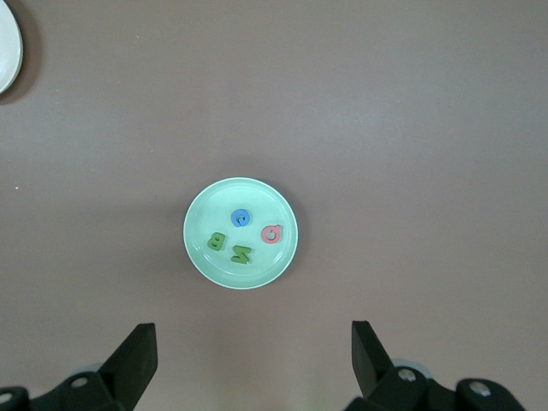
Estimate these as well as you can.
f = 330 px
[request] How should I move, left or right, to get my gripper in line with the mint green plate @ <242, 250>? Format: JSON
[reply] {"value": "left"}
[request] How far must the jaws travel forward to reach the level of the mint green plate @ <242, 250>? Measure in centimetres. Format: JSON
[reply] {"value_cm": 42.8}
